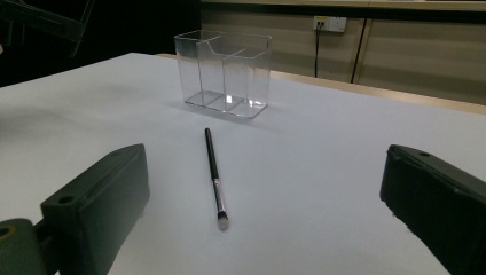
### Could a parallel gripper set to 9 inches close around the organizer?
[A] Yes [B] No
A

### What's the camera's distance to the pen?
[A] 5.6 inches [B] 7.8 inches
B

